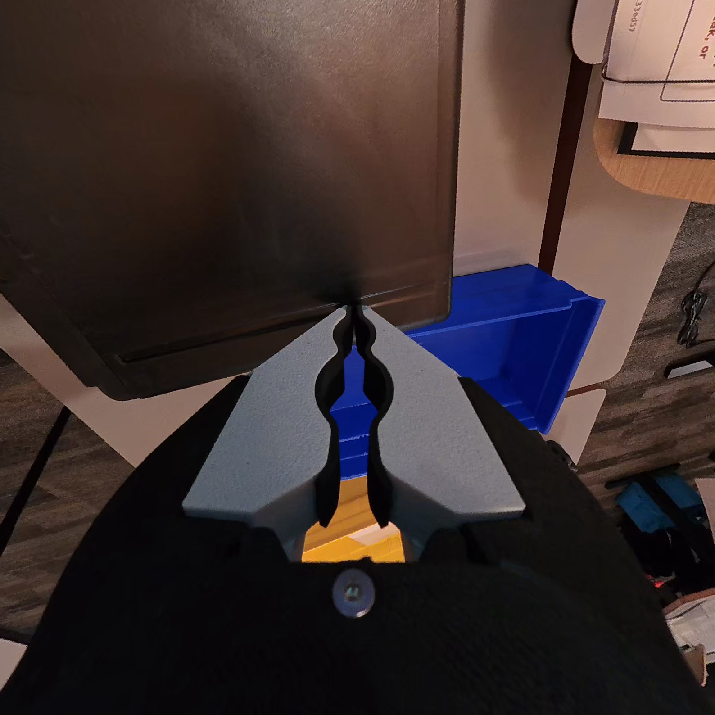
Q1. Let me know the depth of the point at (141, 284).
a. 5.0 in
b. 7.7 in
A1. a. 5.0 in

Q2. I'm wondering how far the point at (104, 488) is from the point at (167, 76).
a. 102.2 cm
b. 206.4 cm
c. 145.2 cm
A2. b. 206.4 cm

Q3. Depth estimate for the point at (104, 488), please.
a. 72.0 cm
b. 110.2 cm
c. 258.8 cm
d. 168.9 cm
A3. d. 168.9 cm

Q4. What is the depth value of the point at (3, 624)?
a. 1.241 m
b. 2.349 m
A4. b. 2.349 m

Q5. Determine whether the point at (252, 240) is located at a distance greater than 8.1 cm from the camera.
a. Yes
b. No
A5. a. Yes

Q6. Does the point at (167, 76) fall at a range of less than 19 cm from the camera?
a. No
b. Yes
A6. b. Yes

